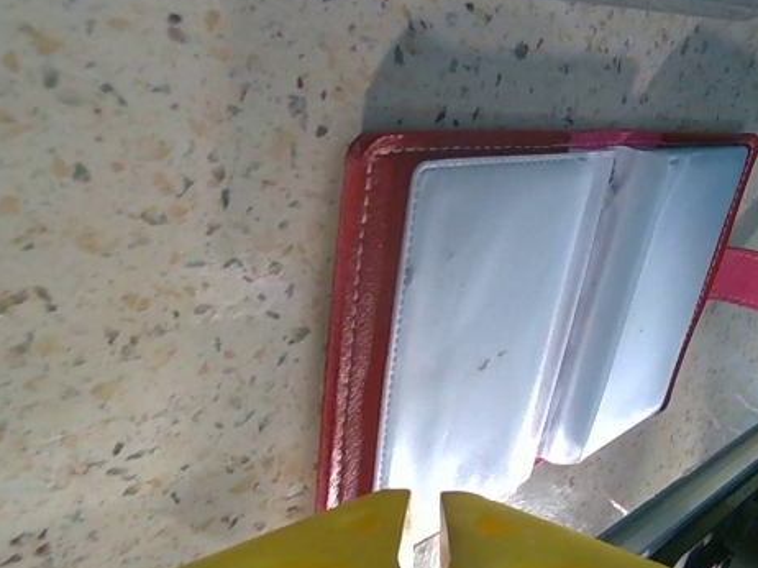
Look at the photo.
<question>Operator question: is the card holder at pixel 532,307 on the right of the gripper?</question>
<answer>Yep</answer>
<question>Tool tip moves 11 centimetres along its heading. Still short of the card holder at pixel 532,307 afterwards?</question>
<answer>Nope</answer>
